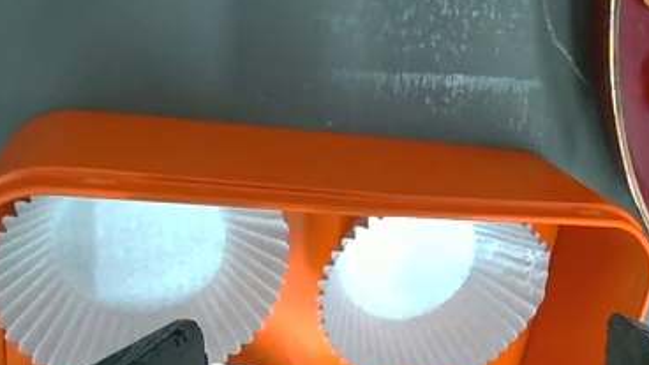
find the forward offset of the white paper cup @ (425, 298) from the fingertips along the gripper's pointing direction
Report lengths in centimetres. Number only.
6.2
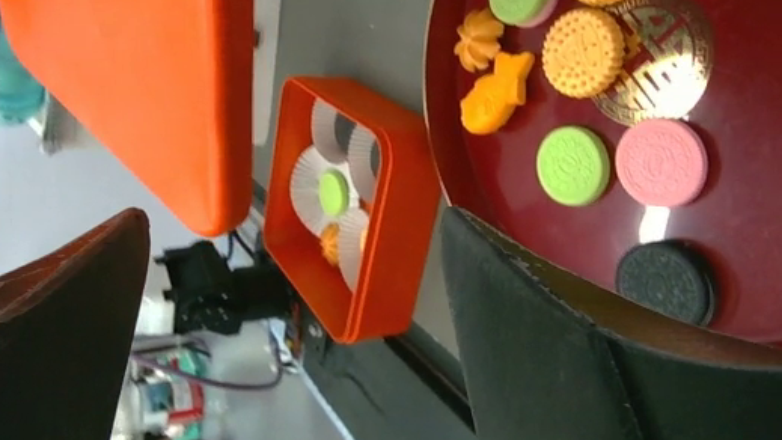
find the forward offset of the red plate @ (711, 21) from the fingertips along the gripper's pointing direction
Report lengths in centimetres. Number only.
13.3
